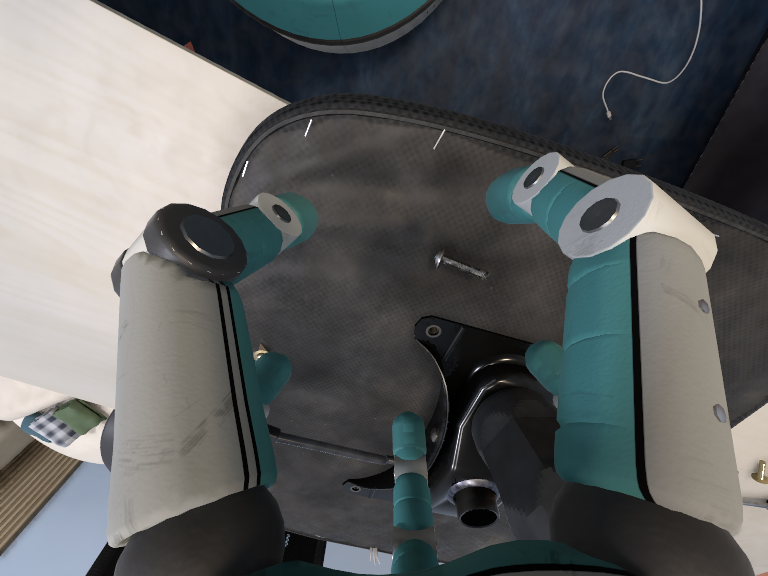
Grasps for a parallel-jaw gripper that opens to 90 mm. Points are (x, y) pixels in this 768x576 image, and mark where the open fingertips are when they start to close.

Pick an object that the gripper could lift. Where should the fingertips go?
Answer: [[450, 277], [464, 240]]

